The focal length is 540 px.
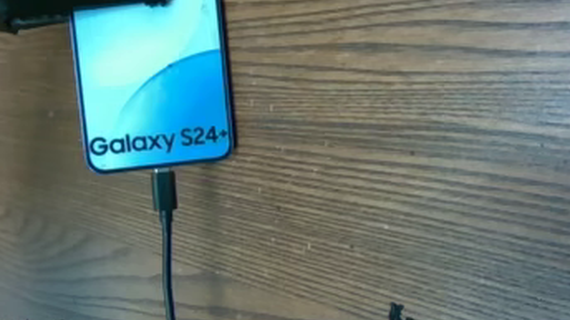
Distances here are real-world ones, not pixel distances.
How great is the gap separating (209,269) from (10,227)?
9.88 inches

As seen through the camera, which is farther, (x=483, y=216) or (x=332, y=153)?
(x=332, y=153)

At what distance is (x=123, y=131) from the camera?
0.277m

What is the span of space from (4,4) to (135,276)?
0.638 feet

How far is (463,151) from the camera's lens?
0.708ft

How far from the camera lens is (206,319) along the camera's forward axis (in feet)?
1.030

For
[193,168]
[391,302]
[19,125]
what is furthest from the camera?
[19,125]

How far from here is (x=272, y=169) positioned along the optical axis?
0.273m

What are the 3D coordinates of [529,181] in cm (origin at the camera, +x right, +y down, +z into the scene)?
(8.7, 0.8, 20.3)

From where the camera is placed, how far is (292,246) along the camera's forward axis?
0.271 metres

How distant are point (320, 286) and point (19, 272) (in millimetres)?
323

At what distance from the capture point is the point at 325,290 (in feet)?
0.857

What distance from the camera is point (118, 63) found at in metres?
0.272

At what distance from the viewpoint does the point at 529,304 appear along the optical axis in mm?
208

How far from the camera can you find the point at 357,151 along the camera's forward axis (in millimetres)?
243

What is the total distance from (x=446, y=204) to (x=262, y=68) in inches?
4.29

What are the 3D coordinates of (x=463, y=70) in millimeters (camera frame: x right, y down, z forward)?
(67, -34, 212)

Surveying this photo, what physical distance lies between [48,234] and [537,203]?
0.356 m

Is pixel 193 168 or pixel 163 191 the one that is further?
pixel 193 168

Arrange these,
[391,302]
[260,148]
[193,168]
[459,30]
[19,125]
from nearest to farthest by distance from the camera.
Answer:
[459,30] < [391,302] < [260,148] < [193,168] < [19,125]

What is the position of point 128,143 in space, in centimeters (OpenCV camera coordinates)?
(-8.3, -0.9, 27.8)

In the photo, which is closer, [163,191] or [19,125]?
[163,191]

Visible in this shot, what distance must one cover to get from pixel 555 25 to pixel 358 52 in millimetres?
75
